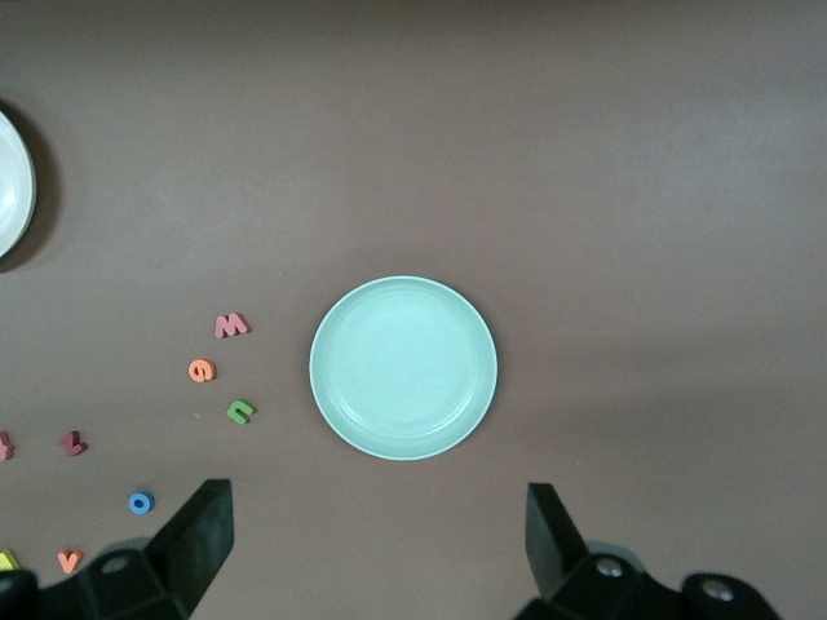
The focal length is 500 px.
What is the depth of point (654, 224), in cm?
53.1
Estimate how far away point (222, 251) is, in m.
0.545
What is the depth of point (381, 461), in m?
0.566
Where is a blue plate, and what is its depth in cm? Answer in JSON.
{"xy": [403, 354], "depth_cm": 54.8}
